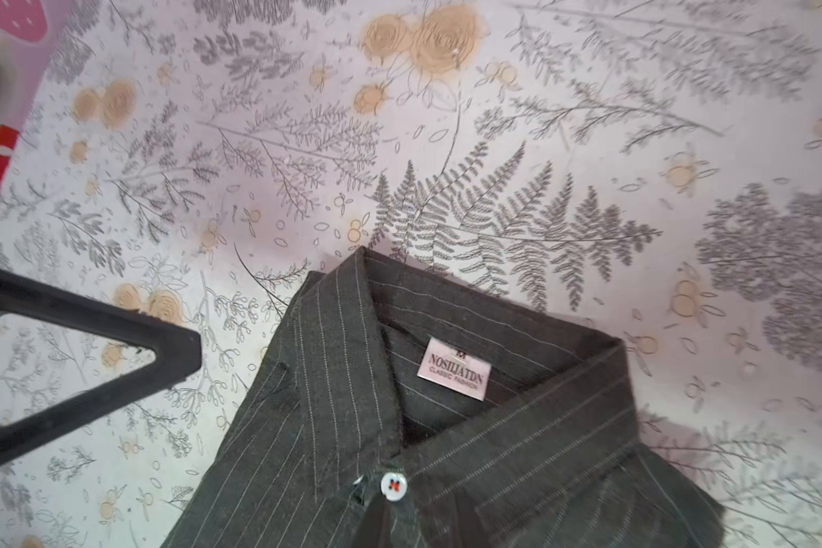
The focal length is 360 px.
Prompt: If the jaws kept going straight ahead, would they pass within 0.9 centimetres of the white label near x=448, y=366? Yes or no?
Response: No.

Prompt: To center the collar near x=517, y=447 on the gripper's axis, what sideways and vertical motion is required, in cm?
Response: 4.4 centimetres to the right, 3.2 centimetres down.

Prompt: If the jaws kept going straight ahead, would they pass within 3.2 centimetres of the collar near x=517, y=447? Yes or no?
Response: No.

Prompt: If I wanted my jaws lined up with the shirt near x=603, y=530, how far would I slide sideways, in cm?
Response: 7.7 centimetres to the right.

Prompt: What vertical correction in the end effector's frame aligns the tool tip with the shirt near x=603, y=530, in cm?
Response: 5.5 centimetres down.

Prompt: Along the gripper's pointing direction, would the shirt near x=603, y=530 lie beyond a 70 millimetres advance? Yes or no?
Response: No.

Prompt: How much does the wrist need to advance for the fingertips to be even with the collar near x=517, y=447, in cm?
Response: Approx. 5.3 centimetres.

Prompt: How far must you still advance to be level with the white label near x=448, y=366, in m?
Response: Approx. 0.085 metres.

